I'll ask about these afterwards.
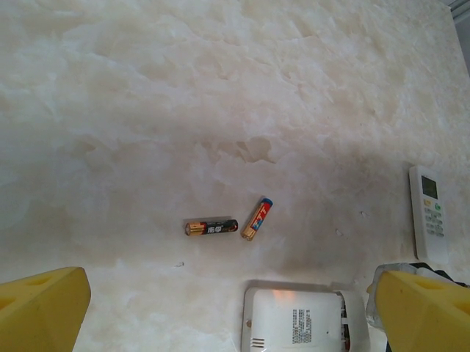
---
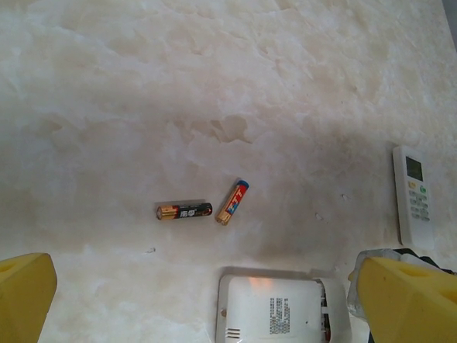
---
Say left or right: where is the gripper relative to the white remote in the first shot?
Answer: left
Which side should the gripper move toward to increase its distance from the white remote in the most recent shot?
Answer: left
